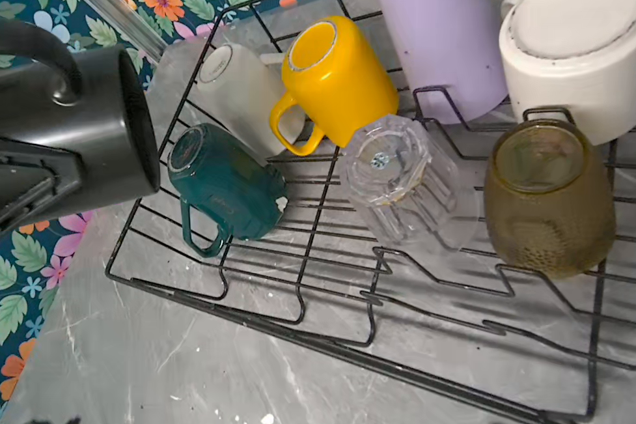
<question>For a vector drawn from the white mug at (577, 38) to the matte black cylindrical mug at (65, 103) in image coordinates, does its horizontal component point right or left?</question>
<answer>Left.</answer>
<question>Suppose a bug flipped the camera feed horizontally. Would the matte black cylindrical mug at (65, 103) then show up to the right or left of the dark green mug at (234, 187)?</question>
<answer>Right.</answer>
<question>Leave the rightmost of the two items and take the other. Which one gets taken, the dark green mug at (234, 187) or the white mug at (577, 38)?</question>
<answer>The dark green mug.</answer>
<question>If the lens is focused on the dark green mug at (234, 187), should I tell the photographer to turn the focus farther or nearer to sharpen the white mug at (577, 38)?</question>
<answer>Nearer.</answer>
